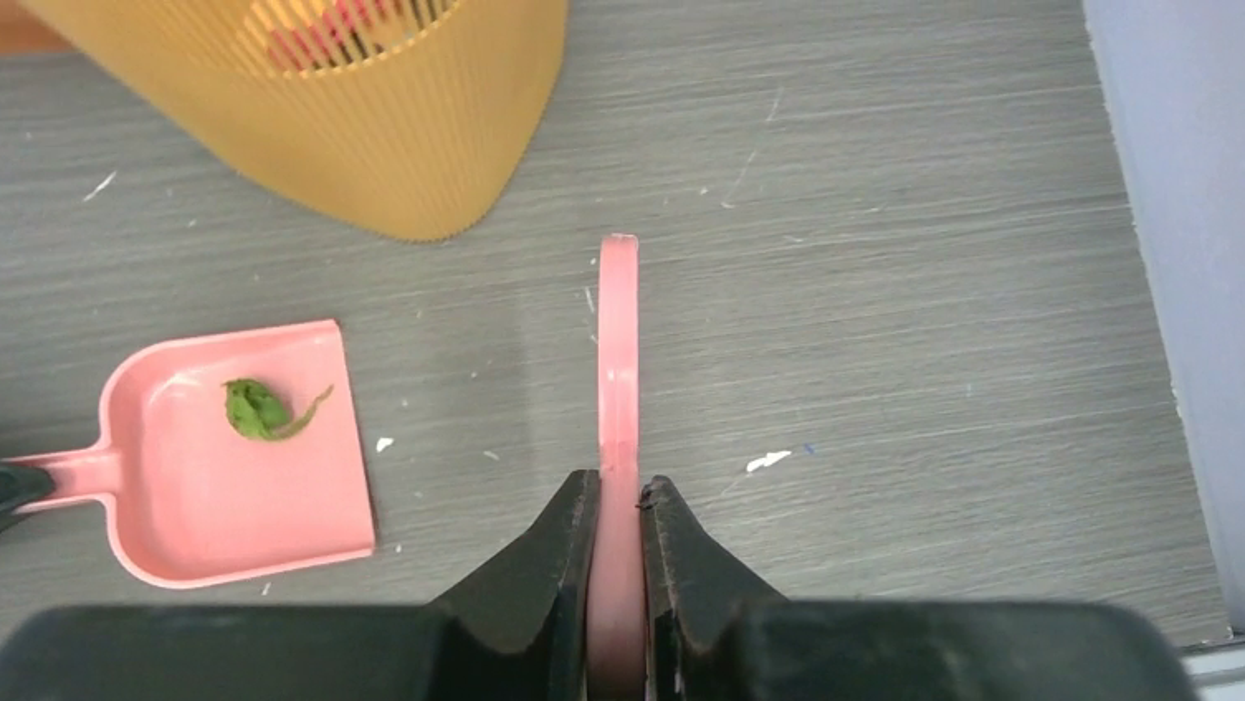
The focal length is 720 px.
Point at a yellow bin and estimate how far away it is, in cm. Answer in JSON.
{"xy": [364, 100], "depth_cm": 28.1}
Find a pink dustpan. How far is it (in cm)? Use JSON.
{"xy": [233, 508], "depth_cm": 41.2}
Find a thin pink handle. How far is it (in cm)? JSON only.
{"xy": [81, 470], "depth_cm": 37.4}
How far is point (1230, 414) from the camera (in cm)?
46.5
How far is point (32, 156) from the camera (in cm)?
43.6
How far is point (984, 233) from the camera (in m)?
0.48
